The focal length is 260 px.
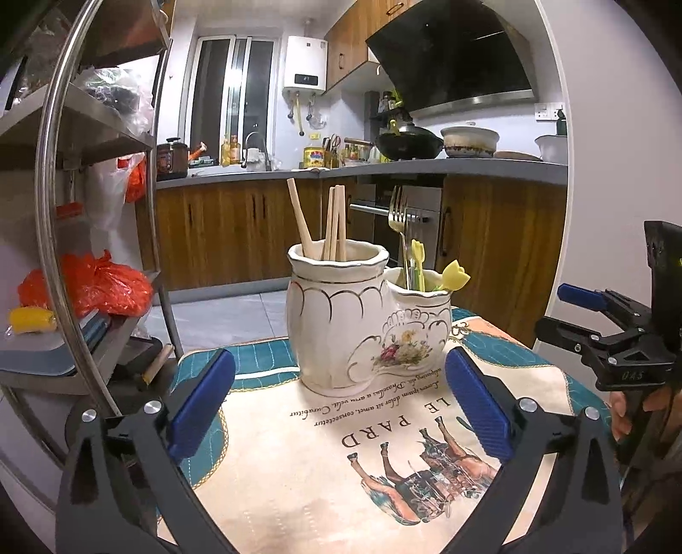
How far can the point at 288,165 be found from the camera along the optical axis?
1.957 meters

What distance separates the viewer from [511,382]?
0.231 m

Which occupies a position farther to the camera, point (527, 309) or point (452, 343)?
point (527, 309)

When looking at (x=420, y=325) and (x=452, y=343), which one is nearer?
(x=420, y=325)

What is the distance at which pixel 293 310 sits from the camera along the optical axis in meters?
0.209

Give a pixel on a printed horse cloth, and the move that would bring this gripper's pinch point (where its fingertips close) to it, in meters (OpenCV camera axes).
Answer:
(298, 468), offset (-0.028, 0.102, 0.022)

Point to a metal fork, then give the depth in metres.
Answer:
(398, 217), 0.314 metres

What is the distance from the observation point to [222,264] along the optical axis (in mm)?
1527

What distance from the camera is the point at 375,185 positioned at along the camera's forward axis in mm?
1042

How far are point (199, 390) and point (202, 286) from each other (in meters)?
1.659

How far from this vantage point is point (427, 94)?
3.764 ft

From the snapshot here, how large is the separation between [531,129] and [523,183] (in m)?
0.691

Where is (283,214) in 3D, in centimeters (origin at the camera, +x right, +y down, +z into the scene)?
(-33.8, -40.9, 158.0)

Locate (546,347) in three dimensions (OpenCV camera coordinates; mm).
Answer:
(381, 123, 354)

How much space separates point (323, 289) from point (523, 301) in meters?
0.537

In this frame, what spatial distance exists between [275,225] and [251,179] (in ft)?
1.078

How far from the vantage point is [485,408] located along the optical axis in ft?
0.227

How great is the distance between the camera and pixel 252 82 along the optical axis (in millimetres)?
1709

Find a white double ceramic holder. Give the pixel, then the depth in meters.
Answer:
[341, 315], 0.193 meters

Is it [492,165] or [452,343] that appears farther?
[492,165]
